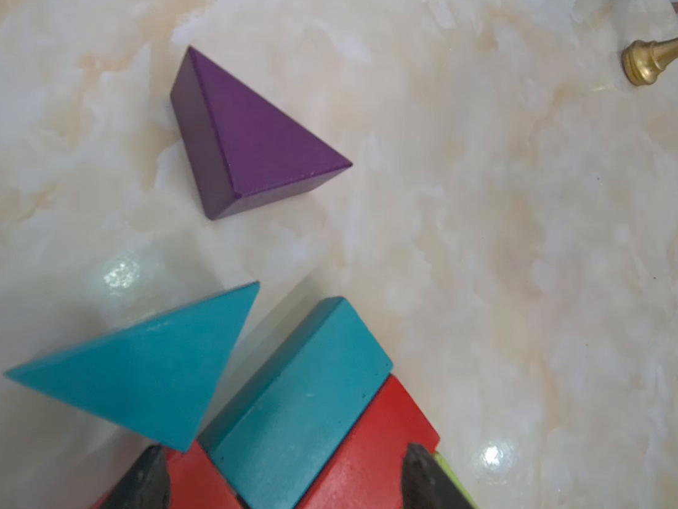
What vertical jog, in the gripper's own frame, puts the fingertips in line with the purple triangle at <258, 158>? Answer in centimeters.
up 5.4
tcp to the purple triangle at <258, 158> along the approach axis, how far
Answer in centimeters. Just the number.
4.8
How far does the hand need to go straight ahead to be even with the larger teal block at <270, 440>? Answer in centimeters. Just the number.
1.8
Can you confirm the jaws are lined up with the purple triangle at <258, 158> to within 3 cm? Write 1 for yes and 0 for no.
0
